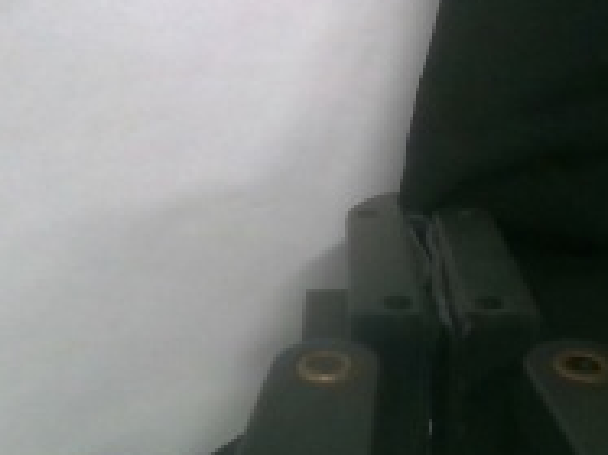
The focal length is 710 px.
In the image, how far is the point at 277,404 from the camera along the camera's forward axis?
67 mm

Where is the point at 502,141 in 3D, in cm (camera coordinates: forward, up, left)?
(11.5, 1.4, -3.3)

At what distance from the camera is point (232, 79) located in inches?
4.56

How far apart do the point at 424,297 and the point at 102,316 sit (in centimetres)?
4.9

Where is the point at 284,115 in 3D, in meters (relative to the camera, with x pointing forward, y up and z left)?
(0.117, 0.019, 0.003)

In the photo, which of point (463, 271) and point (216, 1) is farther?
point (216, 1)

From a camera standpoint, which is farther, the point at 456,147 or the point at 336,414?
the point at 456,147

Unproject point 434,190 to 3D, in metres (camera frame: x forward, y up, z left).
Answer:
(0.109, 0.006, -0.020)

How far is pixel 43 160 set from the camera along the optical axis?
106 millimetres

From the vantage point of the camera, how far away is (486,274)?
85 millimetres

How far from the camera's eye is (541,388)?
6.8cm

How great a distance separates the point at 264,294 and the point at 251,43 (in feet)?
0.136

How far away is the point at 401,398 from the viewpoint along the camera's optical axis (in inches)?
3.16

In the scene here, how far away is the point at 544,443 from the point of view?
66 mm

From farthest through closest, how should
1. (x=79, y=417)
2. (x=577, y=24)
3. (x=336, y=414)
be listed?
1. (x=577, y=24)
2. (x=79, y=417)
3. (x=336, y=414)

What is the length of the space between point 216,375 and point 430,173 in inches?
1.78

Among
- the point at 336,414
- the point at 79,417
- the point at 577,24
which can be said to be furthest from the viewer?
the point at 577,24

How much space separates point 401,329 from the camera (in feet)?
0.259

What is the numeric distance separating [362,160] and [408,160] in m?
0.014

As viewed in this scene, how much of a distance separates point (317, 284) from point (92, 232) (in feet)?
0.114

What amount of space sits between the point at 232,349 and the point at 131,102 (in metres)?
0.041

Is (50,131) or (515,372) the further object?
(50,131)

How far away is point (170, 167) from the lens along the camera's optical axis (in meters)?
0.111
